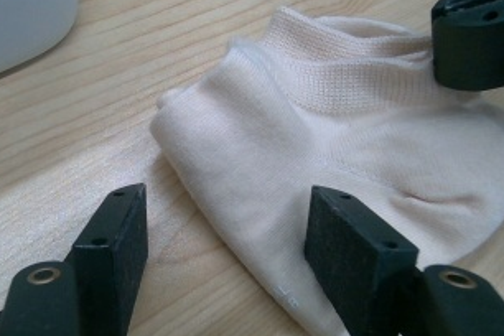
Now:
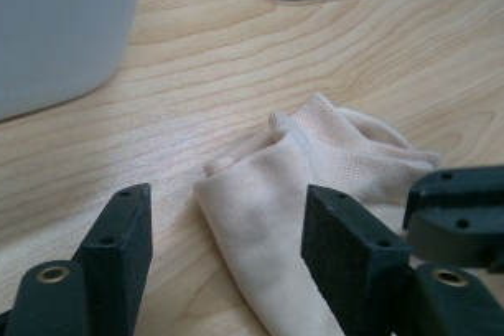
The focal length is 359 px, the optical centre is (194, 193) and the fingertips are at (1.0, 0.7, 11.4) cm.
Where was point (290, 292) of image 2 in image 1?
[270, 225]
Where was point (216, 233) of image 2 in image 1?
[179, 172]
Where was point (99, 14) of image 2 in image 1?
out of view
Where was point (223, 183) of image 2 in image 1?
[172, 115]
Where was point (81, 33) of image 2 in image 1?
out of view
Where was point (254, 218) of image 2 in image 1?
[214, 148]
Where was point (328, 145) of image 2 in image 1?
[302, 60]
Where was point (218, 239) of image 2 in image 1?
[182, 179]
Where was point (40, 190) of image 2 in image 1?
[3, 152]
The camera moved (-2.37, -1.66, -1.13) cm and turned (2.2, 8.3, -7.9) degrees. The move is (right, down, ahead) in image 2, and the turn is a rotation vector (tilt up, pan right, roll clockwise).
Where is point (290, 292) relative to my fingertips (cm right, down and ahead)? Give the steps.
Match in image 1: (270, 225)
Lens distortion: small
Without the rotation = (270, 225) rotated by (-2.2, -8.3, 7.9) degrees = (211, 245)
Parallax in x = 211 − 290 = -79 px
Pixels from centre = 211 − 194 = 17 px
Depth = (focal length × move right − pixels from centre × move ahead) / parallax = (359 × (-2.37) − 17 × (-1.13)) / (-79) = (-850.83 − (-19.21)) / (-79) = -831.62 / (-79) = 10.5 cm
Right of the camera = (x − centre x) × depth / focal length = (290 − 194) × 10.5 / 359 = 2.8 cm
Down from the camera = (y − centre y) × depth / focal length = (292 − 193) × 10.5 / 359 = 2.9 cm
Offset = (right, down, depth) − fingertips = (2.8, 2.9, 10.5) − (1.0, 0.7, 11.4) = (1.8, 2.2, -0.9) cm
Would the fingertips close on that exact spot? no
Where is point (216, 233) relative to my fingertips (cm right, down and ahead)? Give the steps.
Match in image 1: (179, 172)
Lens distortion: small
Without the rotation = (179, 172) rotated by (-2.2, -8.3, 7.9) degrees = (129, 180)
Parallax in x = 129 − 216 = -87 px
Pixels from centre = 129 − 194 = -65 px
Depth = (focal length × move right − pixels from centre × move ahead) / parallax = (359 × (-2.37) − (-65) × (-1.13)) / (-87) = (-850.83 − 73.45) / (-87) = -924.28 / (-87) = 10.6 cm
Right of the camera = (x − centre x) × depth / focal length = (216 − 194) × 10.6 / 359 = 0.6 cm
Down from the camera = (y − centre y) × depth / focal length = (233 − 193) × 10.6 / 359 = 1.2 cm
Offset = (right, down, depth) − fingertips = (0.6, 1.2, 10.6) − (1.0, 0.7, 11.4) = (-0.4, 0.5, -0.8) cm
Would the fingertips close on that exact spot? yes
